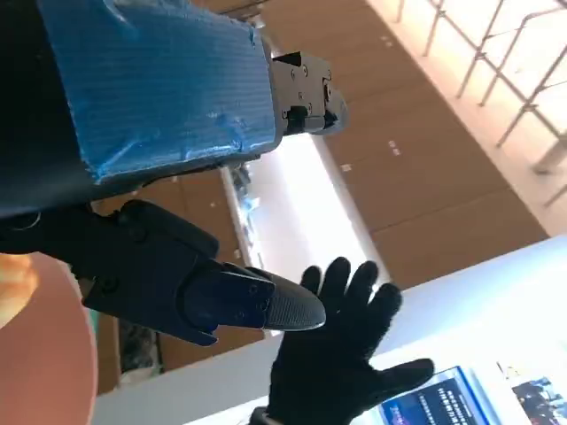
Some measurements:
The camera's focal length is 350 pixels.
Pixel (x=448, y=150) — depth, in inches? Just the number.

84.6

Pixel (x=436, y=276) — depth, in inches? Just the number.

71.7

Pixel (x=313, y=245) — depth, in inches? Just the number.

82.8

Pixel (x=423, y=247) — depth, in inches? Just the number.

74.6

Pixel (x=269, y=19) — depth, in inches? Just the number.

118.9

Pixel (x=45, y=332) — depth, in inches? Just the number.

11.8

